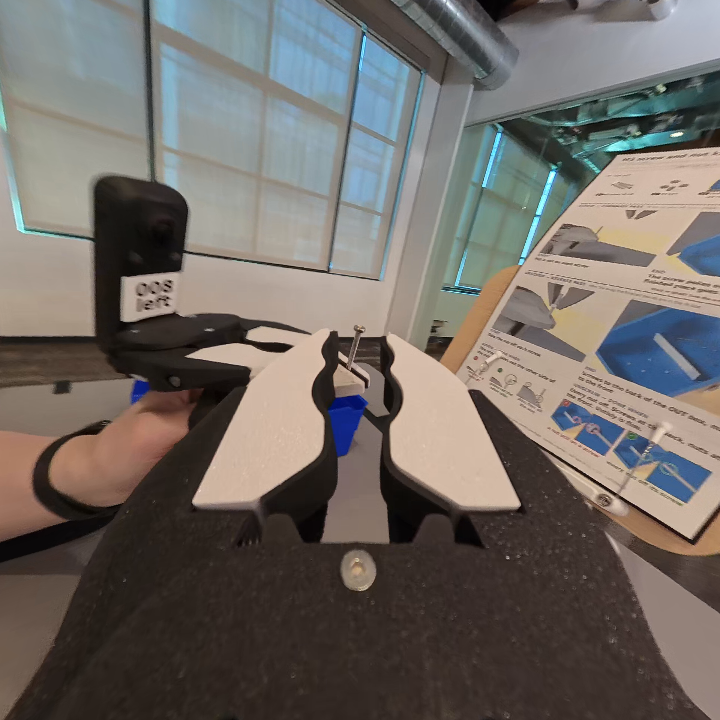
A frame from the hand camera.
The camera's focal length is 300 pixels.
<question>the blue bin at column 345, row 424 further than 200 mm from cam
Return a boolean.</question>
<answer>true</answer>
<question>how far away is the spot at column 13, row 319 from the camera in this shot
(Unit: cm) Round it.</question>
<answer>~203 cm</answer>
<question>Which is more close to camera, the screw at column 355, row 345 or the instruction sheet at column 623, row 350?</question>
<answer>the screw</answer>
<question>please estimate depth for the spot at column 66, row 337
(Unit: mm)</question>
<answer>~2212 mm</answer>
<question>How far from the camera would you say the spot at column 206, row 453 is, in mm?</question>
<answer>~71 mm</answer>
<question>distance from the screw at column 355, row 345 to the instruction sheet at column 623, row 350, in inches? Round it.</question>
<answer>~13 in</answer>
